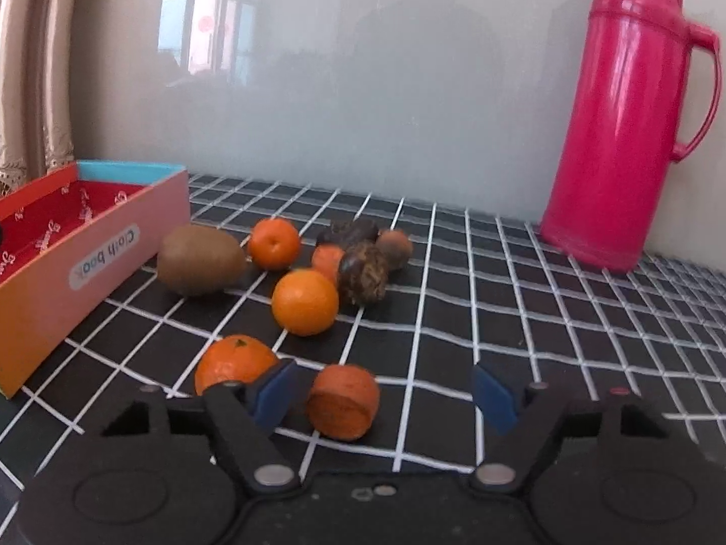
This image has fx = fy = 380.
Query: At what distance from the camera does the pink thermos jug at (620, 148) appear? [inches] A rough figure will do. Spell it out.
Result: twelve inches
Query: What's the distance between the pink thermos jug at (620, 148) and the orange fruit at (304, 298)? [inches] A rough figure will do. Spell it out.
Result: thirteen inches
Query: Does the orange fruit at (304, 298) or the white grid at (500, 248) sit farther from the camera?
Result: the white grid
